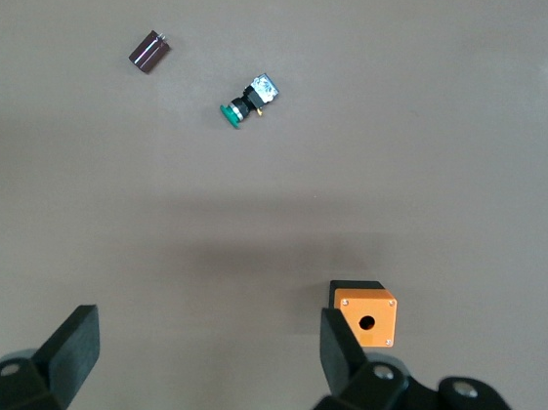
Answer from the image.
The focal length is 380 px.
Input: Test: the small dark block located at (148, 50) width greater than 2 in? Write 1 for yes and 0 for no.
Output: 0
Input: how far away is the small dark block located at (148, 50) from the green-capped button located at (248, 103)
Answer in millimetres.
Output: Around 152 mm.
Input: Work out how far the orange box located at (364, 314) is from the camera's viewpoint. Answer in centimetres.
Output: About 52.2 cm.
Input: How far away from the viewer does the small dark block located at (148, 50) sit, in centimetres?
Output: The small dark block located at (148, 50) sits about 50.8 cm away.
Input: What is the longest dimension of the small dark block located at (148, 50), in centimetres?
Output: I'd say 5.4 cm.
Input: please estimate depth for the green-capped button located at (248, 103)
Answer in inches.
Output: 20.5 in or so.
